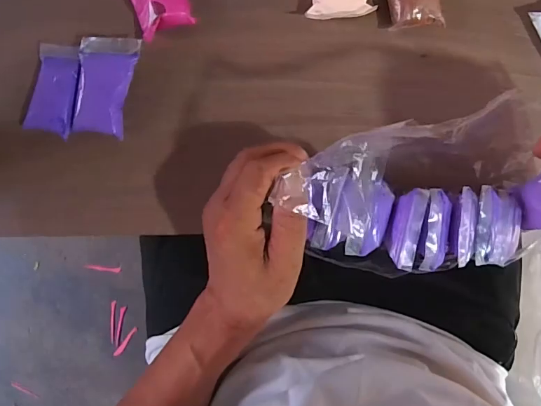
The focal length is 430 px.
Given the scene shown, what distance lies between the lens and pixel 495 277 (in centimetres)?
40.5

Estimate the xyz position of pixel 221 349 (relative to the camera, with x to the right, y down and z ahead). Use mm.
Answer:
(-41, 104, 303)

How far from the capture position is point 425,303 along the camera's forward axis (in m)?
0.390

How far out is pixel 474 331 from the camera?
1.277ft

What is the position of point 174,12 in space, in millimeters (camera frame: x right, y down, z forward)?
(-83, -140, 303)

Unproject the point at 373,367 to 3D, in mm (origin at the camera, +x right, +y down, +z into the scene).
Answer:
(72, 124, 300)

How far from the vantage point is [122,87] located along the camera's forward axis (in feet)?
1.013

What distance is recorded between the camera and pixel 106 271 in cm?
98.9

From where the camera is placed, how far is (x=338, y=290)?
0.411 m

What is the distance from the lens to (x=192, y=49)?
326 mm

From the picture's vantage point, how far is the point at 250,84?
0.327 m

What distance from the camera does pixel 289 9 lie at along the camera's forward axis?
0.323m
